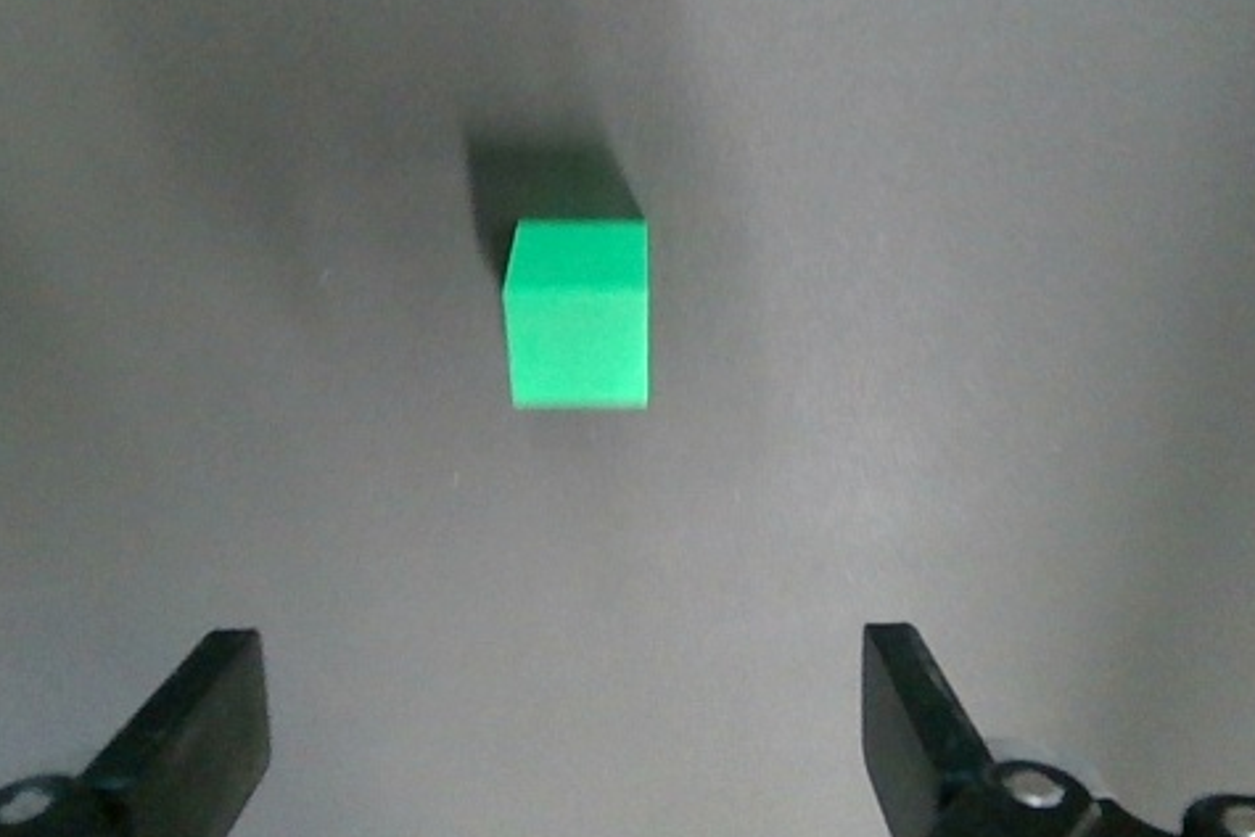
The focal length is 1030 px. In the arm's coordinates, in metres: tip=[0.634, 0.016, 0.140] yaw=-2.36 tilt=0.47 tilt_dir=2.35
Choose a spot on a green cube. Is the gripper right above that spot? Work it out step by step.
Green cube: pixel (577, 310)
Spot straight below the gripper: (589, 329)
Error right in the image ~ -0.002 m
Error up in the image ~ 0.005 m
Image right, in the arm's axes = (cos(yaw), sin(yaw)) = (cos(-2.36), sin(-2.36)) = (-0.710, -0.704)
Image up, in the arm's axes = (-sin(yaw), cos(yaw)) = (0.704, -0.710)
Move = error right * image right + error up * image up = -0.002 * (-0.710, -0.704) + 0.005 * (0.704, -0.710) = (0.005, -0.002) m
New position = tip + move = (0.634, 0.016) + (0.005, -0.002) = (0.639, 0.014) m
Length of the move = sqrt(0.005**2 + (-0.002)**2) = 0.005 m
Lined up (within 0.02 m)? 0.005 < 0.02, so yes
